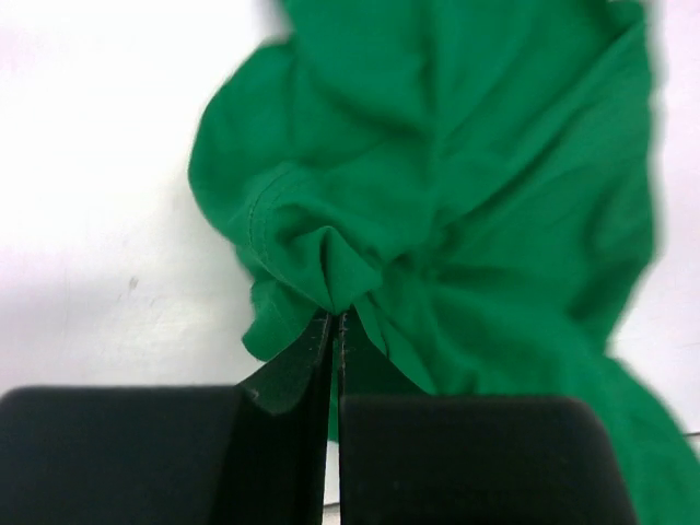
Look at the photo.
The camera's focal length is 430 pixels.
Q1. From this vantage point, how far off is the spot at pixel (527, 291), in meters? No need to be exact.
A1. 0.23

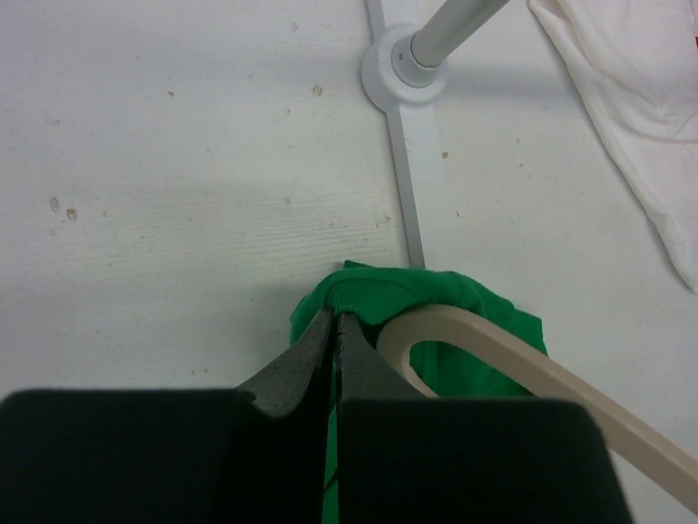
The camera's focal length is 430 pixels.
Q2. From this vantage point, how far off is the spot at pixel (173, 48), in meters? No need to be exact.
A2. 0.28

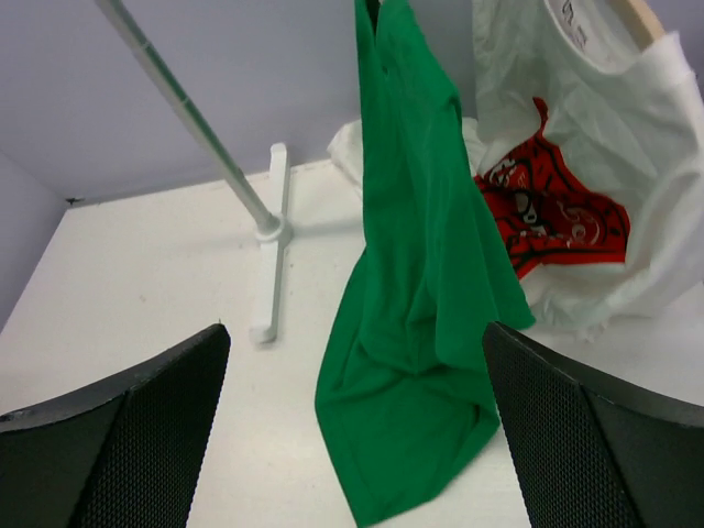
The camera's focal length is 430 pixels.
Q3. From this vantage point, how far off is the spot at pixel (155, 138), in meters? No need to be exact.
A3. 0.78

